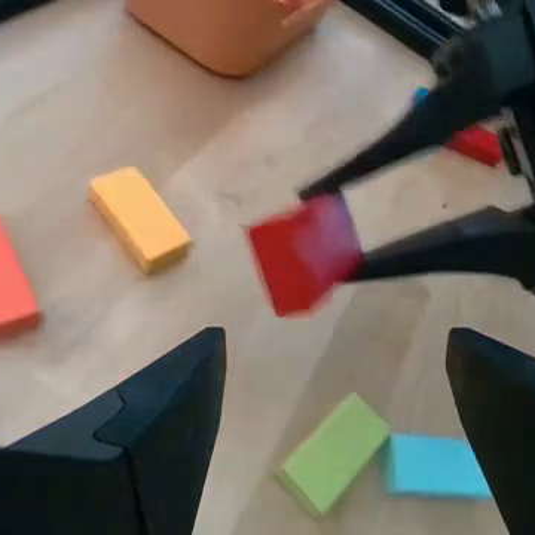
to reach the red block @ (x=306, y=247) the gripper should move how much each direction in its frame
left by 0.5 centimeters, up by 1.0 centimeters, forward by 5.1 centimeters
